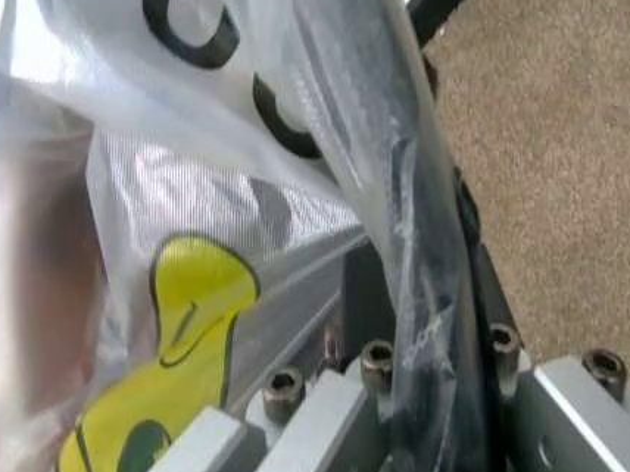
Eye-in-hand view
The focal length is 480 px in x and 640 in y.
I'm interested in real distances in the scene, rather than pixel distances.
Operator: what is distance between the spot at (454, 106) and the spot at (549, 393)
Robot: 0.446 m
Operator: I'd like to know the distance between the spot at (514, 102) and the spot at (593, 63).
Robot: 0.073 m
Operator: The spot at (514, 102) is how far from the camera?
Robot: 0.449 m
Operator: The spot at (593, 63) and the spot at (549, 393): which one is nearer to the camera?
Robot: the spot at (549, 393)
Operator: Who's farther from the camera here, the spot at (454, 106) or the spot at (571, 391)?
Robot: the spot at (454, 106)
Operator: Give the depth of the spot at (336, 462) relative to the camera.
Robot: 0.072 m
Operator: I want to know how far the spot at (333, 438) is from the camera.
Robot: 0.074 m
